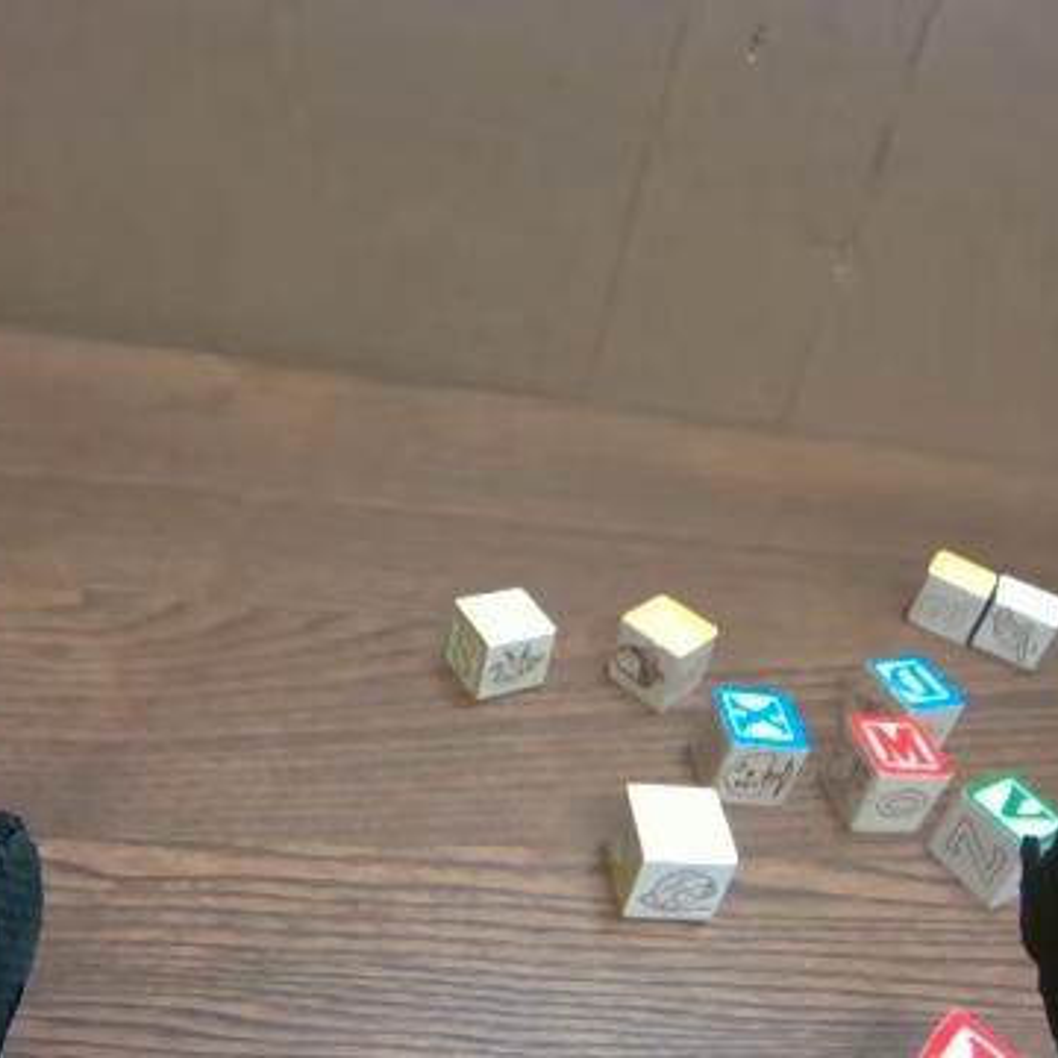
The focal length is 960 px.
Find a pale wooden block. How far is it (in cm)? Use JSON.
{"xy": [671, 850], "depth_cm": 28.6}
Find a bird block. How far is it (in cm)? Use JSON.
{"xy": [747, 739], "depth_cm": 33.6}
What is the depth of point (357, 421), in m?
0.554
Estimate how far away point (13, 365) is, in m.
0.531
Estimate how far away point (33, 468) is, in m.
0.446
